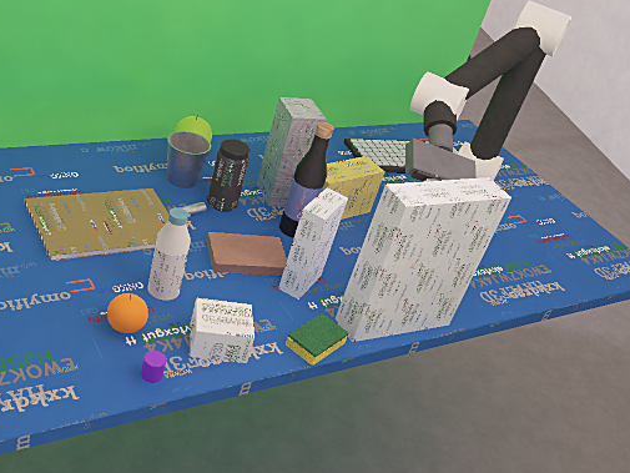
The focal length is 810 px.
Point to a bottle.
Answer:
[170, 256]

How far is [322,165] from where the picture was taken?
1.493 m

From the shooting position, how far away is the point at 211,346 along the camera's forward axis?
122.4cm

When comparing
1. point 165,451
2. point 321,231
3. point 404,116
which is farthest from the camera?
point 404,116

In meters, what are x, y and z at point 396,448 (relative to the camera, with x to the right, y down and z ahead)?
(0.215, 0.564, 2.155)

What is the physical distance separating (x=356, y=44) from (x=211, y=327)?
1029 mm

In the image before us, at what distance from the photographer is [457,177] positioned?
1.461m

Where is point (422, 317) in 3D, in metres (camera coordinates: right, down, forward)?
(0.186, 0.141, 1.418)

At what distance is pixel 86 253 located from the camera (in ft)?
4.453

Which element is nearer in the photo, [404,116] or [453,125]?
[453,125]

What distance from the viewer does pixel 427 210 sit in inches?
48.81

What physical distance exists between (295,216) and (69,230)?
0.420 m

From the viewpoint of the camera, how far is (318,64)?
1.983 m

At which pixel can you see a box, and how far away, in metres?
[287,146], 1.564 metres

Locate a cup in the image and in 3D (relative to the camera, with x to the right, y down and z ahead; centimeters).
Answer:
(182, 162), at (-25.6, -14.3, 156.5)

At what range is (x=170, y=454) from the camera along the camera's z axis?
193.5cm

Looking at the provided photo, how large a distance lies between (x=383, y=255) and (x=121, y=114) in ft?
2.591

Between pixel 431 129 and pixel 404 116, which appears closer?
pixel 431 129

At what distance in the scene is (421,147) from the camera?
4.758 ft

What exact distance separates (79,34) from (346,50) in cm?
67.7
